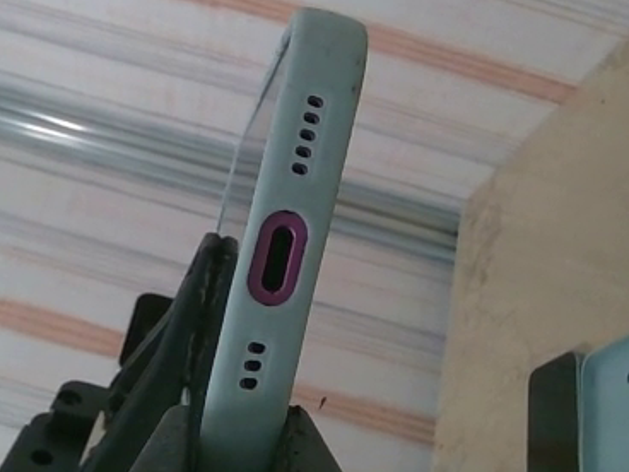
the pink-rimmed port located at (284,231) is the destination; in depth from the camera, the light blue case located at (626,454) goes closer
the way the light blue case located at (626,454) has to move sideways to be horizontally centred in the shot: left.
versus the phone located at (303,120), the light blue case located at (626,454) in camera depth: farther
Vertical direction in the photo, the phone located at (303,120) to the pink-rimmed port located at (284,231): down.
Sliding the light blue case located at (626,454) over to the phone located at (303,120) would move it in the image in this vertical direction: up.
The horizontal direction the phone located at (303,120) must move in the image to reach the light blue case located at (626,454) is right.
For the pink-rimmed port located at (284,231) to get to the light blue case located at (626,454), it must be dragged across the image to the right.
